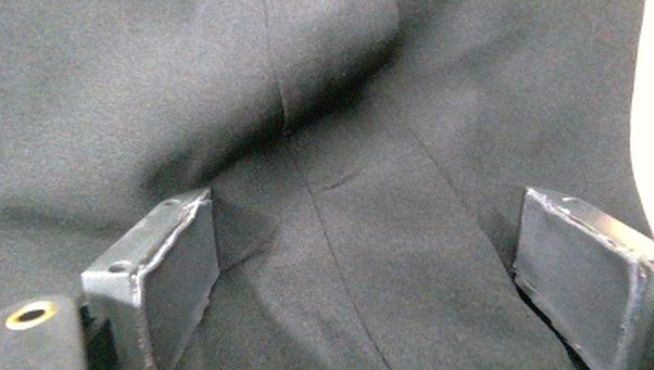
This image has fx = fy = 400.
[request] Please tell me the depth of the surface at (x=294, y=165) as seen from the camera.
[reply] 125 millimetres
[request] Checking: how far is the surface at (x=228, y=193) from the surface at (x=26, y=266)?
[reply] 60 millimetres
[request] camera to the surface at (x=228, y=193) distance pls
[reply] 119 millimetres
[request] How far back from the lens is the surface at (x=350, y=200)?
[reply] 116 millimetres
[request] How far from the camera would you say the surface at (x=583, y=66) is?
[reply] 125 millimetres
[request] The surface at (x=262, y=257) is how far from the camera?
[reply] 113 millimetres
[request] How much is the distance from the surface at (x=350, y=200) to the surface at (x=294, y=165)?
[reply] 22 millimetres
